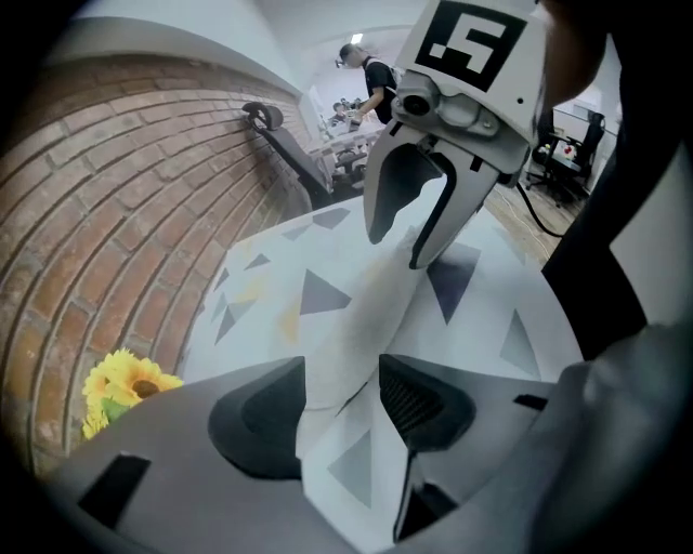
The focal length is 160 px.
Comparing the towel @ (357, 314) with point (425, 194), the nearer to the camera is the towel @ (357, 314).
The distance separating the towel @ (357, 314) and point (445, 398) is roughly 0.144 m.
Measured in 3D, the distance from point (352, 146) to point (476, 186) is 1.323 m.
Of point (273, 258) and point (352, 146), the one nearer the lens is point (273, 258).
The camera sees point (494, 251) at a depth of 0.169 m.
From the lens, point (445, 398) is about 0.043 m away.
